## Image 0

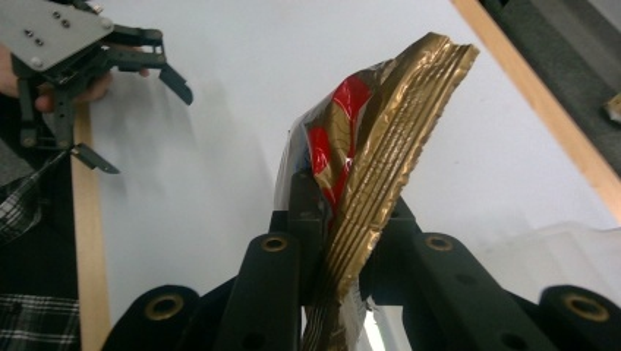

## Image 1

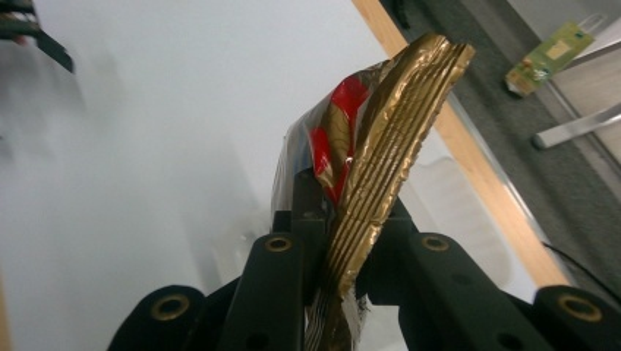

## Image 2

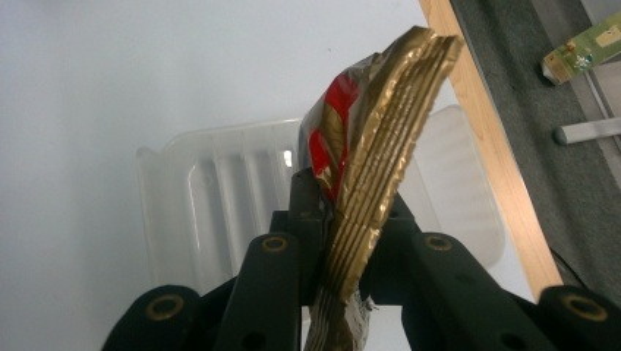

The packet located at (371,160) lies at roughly 7 cm from the camera.
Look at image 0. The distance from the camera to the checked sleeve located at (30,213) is 36 cm.
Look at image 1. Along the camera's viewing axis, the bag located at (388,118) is 7 cm out.
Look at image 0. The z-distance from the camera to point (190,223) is 31 cm.
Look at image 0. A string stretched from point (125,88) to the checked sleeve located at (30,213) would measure 18 cm.
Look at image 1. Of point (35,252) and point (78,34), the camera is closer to point (35,252).
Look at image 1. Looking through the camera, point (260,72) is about 42 cm away.
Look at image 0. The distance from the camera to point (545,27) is 139 cm.
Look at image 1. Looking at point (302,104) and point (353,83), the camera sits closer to point (353,83).
